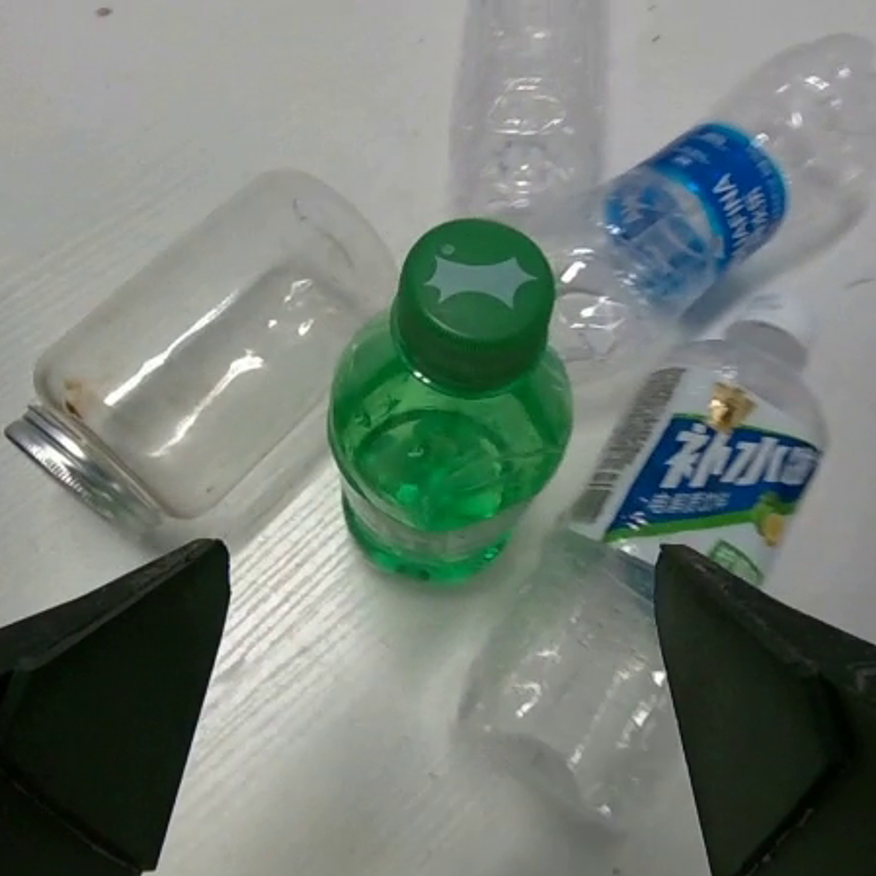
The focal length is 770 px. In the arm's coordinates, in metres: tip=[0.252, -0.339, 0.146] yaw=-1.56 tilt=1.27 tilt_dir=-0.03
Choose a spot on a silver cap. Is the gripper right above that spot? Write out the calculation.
Silver cap: pixel (39, 434)
Going straight down, the gripper lands at: (399, 660)
Offset right in the image ≈ -0.110 m
Offset up in the image ≈ 0.053 m
Image right, in the arm's axes = (cos(yaw), sin(yaw)) = (cos(-1.56), sin(-1.56)) = (0.011, -1.000)
Image up, in the arm's axes = (-sin(yaw), cos(yaw)) = (1.000, 0.011)
Move = offset right × image right + offset up × image up = -0.110 × (0.011, -1.000) + 0.053 × (1.000, 0.011) = (0.052, 0.111) m
New position = tip + move = (0.252, -0.339) + (0.052, 0.111) = (0.304, -0.228) m
Distance to move = √(0.052² + 0.111²) = 0.123 m
Lined up (within 0.02 m)? 0.123 ≥ 0.02, so no
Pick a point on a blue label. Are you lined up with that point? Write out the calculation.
Blue label: pixel (703, 478)
Going straight down, the gripper lands at: (399, 660)
Offset right in the image ≈ 0.089 m
Offset up in the image ≈ 0.048 m
Image right, in the arm's axes = (cos(yaw), sin(yaw)) = (cos(-1.56), sin(-1.56)) = (0.011, -1.000)
Image up, in the arm's axes = (-sin(yaw), cos(yaw)) = (1.000, 0.011)
Move = offset right × image right + offset up × image up = 0.089 × (0.011, -1.000) + 0.048 × (1.000, 0.011) = (0.049, -0.088) m
New position = tip + move = (0.252, -0.339) + (0.049, -0.088) = (0.301, -0.427) m
Distance to move = √(0.049² + (-0.088)²) = 0.101 m
Lined up (within 0.02 m)? 0.101 ≥ 0.02, so no
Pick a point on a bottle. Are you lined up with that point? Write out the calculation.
Bottle: pixel (451, 391)
Going straight down, the gripper lands at: (399, 660)
Offset right in the image ≈ 0.001 m
Offset up in the image ≈ 0.032 m
Image right, in the arm's axes = (cos(yaw), sin(yaw)) = (cos(-1.56), sin(-1.56)) = (0.011, -1.000)
Image up, in the arm's axes = (-sin(yaw), cos(yaw)) = (1.000, 0.011)
Move = offset right × image right + offset up × image up = 0.001 × (0.011, -1.000) + 0.032 × (1.000, 0.011) = (0.032, -0.001) m
New position = tip + move = (0.252, -0.339) + (0.032, -0.001) = (0.284, -0.340) m
Distance to move = √(0.032² + (-0.001)²) = 0.032 m
Lined up (within 0.02 m)? 0.032 ≥ 0.02, so no
